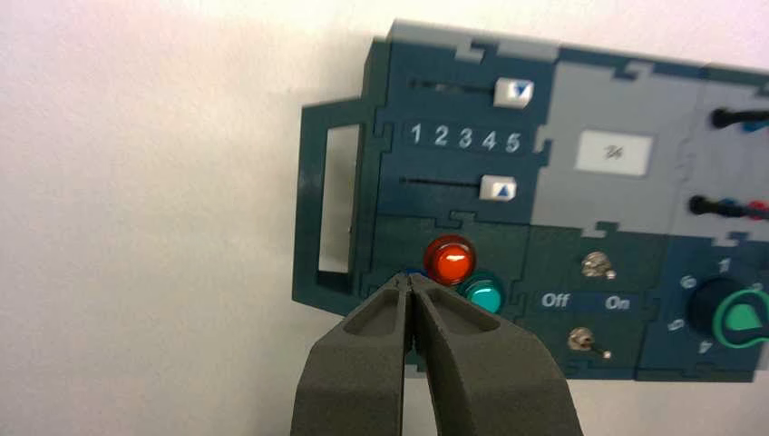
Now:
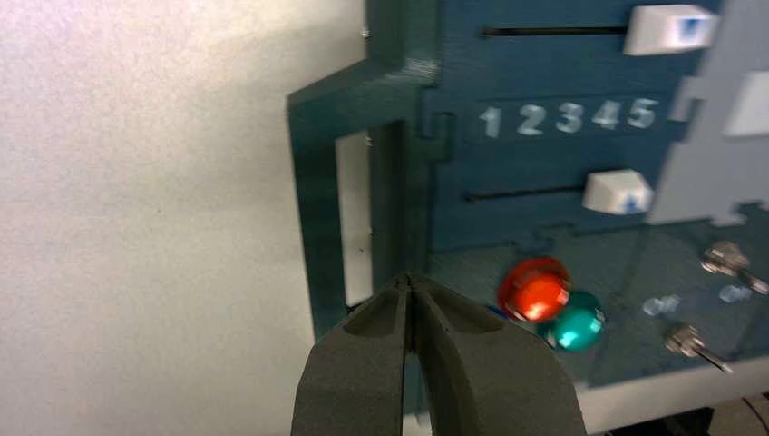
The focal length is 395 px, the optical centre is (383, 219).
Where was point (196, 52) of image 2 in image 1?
hidden
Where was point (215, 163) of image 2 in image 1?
hidden
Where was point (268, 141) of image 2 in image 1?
hidden
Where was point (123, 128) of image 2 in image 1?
hidden
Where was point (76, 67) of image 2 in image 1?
hidden
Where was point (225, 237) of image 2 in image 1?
hidden
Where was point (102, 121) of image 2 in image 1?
hidden
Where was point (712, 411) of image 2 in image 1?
out of view
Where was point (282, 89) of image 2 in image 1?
hidden
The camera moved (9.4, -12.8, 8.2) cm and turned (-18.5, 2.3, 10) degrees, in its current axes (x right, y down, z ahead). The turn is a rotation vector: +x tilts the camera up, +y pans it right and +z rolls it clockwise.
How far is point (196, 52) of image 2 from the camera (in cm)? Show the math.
Match in image 1: hidden, so can't triangulate
Depth by eye ≈ 18.3 cm
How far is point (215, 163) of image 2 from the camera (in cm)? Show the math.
Match in image 1: hidden, so can't triangulate
Depth by eye ≈ 20.9 cm
